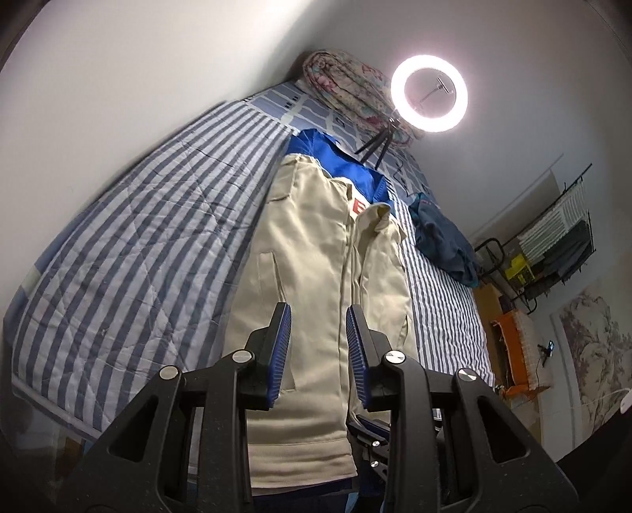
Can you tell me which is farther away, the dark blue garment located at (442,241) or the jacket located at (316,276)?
the dark blue garment
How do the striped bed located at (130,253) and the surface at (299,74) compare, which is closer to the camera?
the striped bed located at (130,253)
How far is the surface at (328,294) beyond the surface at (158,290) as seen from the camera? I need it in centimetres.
10 centimetres
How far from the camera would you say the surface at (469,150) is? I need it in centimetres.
149 centimetres
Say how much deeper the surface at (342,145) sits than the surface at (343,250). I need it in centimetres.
43 centimetres
